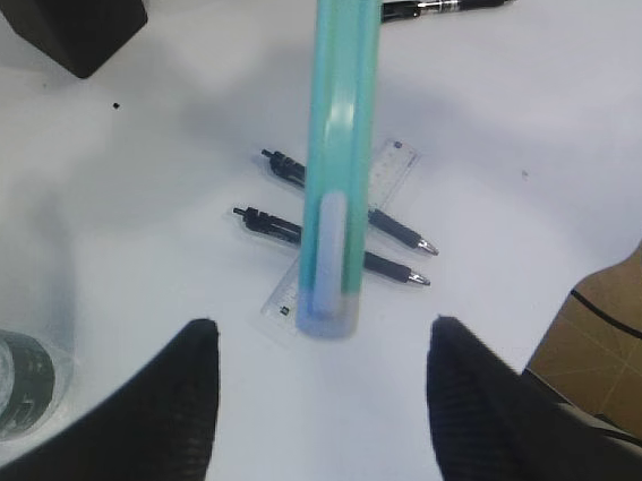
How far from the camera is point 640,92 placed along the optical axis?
458 mm

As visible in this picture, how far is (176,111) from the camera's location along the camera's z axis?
0.416 metres

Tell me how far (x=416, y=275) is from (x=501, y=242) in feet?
0.237

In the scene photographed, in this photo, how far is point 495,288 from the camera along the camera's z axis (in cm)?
40.1

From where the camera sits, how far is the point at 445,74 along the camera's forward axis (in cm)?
44.7

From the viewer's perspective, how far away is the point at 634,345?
1088 millimetres

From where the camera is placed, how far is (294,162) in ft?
1.332

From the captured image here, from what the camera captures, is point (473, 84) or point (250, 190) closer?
point (250, 190)

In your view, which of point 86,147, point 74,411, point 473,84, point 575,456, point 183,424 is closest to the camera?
point 575,456

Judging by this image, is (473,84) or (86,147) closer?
(86,147)

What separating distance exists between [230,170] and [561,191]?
0.820 ft

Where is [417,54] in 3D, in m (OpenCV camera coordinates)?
(0.078, -0.152, 0.449)

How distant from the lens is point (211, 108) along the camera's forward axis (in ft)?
1.377

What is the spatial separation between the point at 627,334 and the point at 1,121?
3.622 feet

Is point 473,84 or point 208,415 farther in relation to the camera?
point 473,84

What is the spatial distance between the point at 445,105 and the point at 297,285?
0.187 meters

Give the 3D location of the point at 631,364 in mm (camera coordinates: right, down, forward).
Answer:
(582, 233, 1078)

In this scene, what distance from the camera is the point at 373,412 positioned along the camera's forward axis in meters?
0.370

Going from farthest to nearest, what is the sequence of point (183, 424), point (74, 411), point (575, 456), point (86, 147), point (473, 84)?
point (473, 84) → point (86, 147) → point (74, 411) → point (183, 424) → point (575, 456)

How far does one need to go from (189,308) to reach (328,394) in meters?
0.109

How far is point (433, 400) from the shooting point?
0.385 ft

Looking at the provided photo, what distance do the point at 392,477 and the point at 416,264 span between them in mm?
139

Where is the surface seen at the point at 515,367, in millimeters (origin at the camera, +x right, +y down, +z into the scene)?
(132, 86, 388)
